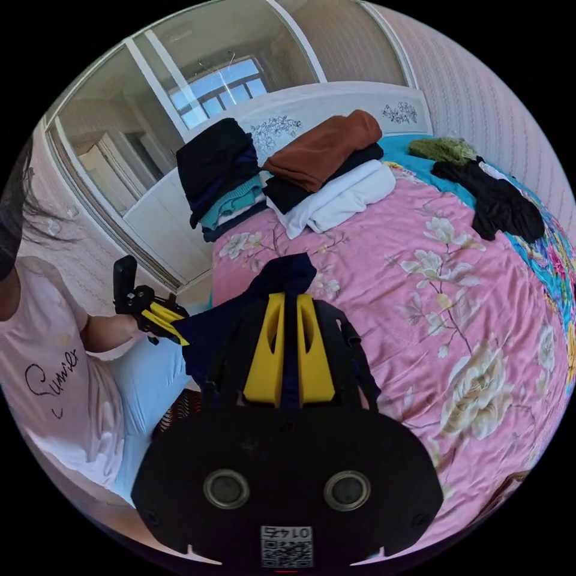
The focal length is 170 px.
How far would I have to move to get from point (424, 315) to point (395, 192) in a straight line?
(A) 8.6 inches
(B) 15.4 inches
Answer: (B)
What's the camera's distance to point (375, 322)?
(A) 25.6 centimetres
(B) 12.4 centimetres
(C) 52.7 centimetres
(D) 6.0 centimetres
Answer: (A)
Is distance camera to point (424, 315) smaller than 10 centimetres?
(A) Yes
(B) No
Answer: (B)
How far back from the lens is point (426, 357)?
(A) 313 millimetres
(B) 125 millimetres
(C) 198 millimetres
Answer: (C)
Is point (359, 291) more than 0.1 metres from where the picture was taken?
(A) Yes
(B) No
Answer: (A)
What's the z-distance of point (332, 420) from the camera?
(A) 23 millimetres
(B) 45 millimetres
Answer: (B)
